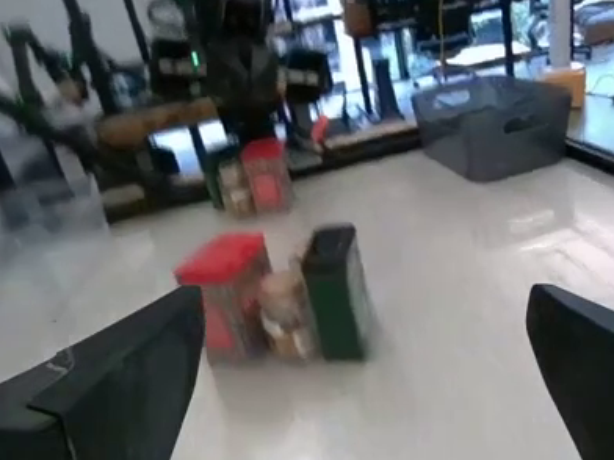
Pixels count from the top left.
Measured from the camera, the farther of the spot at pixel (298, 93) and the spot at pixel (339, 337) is the spot at pixel (298, 93).
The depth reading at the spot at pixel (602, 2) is 3766 mm.
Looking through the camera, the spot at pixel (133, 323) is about 87 mm away.
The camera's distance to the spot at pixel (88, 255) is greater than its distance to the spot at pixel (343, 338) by 318 mm.
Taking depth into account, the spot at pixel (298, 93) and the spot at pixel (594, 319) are 529 mm apart.
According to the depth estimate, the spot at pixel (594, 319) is 86 mm from the camera.
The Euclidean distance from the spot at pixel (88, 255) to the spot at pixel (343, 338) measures 443 mm.
